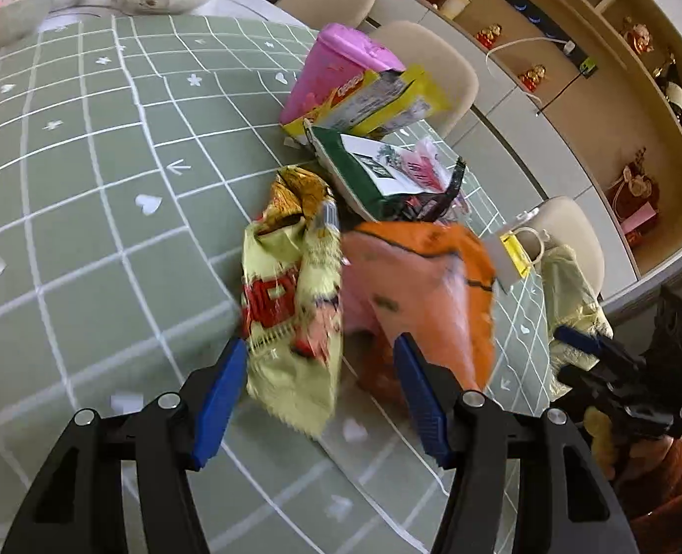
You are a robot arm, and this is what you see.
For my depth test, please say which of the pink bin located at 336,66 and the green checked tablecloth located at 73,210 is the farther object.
pink bin

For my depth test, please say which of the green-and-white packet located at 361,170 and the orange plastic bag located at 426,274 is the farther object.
green-and-white packet

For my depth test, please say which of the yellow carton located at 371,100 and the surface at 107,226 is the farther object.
yellow carton located at 371,100

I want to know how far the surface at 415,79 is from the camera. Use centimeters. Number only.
15.9

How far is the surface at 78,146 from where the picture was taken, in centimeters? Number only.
12.3

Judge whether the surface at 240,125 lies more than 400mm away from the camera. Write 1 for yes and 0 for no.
0

